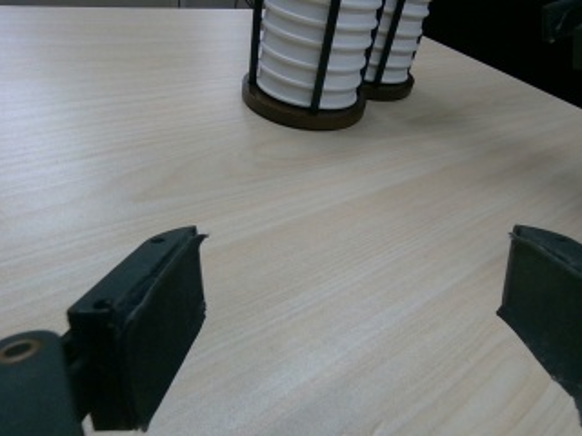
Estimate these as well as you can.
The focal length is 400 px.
the point at column 210, row 31 camera depth ... 0.45 meters
the point at column 551, row 324 distance from lens ... 0.08 meters
nearest pick (the point at column 357, row 148, the point at column 328, row 218) ... The point at column 328, row 218
distance from camera to the point at column 290, row 102 ... 0.30 meters
the point at column 437, row 402 camera depth ... 0.15 meters
dist the point at column 437, row 402 to the point at column 357, row 148 ... 0.19 meters
the point at column 44, row 144 depth from viewpoint ... 0.25 meters
